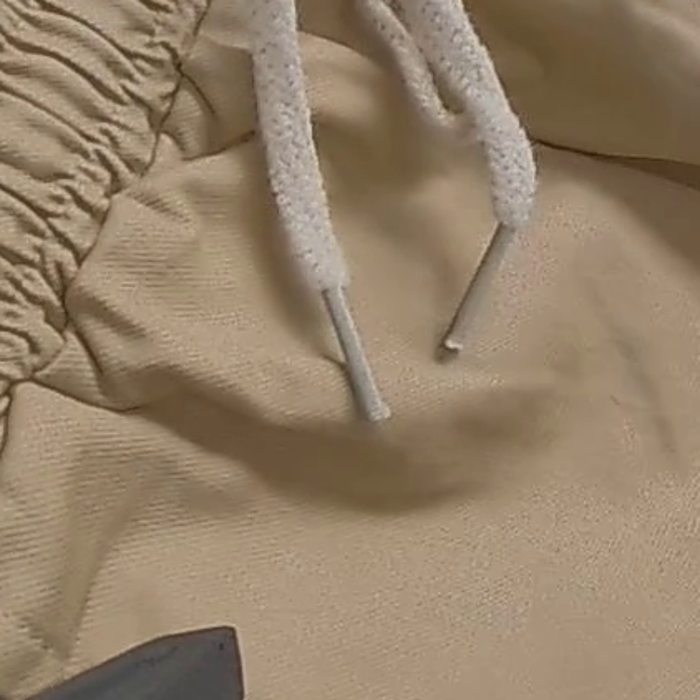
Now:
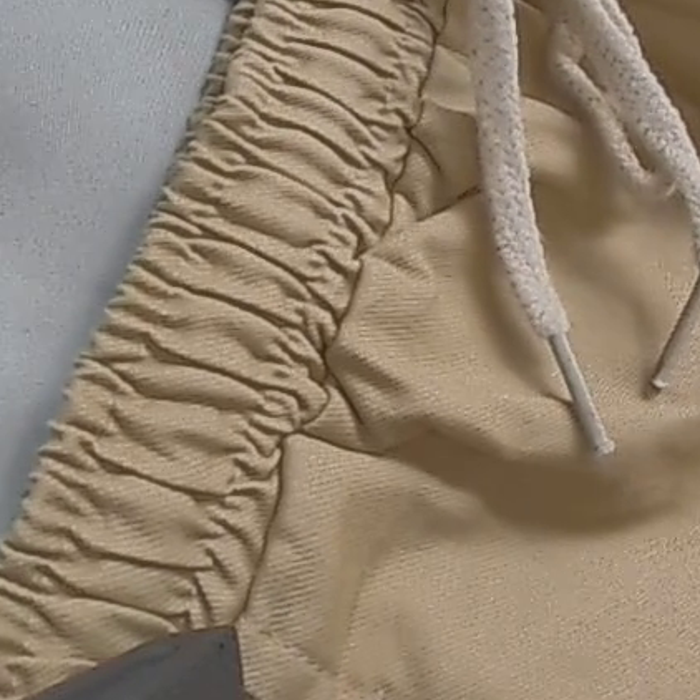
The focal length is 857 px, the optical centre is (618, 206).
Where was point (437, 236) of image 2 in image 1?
[204, 179]
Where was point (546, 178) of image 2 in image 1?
[339, 123]
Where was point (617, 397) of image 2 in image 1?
[404, 359]
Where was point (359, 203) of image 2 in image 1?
[114, 138]
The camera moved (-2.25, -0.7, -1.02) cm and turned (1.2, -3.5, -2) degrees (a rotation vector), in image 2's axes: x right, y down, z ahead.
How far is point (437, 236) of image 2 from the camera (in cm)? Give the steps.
In image 1: (204, 179)
Lens distortion: too large to triangulate
Depth by eye ≈ 13.1 cm
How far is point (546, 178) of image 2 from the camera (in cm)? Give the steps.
In image 1: (339, 123)
Lens distortion: too large to triangulate
Depth by eye ≈ 14.7 cm
